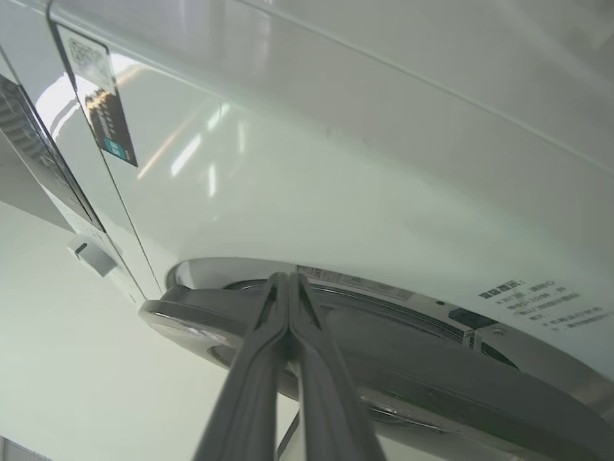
* **pixel 398,198 camera depth (centimeters):** 11.2
* **pixel 404,96 → pixel 356,136 length (centimeters):** 2.1
* **larger camera distance pixel 433,250 or pixel 356,136:** pixel 433,250
* **camera range to pixel 478,184 (centimeters):** 10.4
* **Euclidean pixel 604,256–pixel 433,250 (centimeters):** 5.2
* **pixel 404,96 range from camera (centimeters):** 10.5
* **3D distance between pixel 478,184 and pixel 602,258 (centimeters):** 4.9
